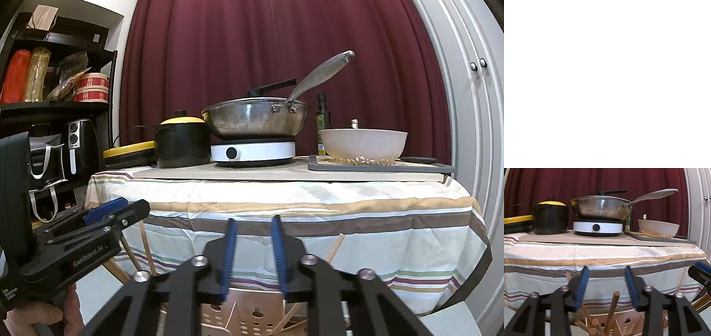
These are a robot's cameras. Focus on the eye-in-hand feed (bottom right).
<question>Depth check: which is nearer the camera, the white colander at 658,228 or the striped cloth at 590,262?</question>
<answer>the striped cloth</answer>
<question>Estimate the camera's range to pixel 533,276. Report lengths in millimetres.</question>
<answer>approximately 309 millimeters</answer>
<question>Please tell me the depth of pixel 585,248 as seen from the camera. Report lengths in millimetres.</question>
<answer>approximately 361 millimeters</answer>
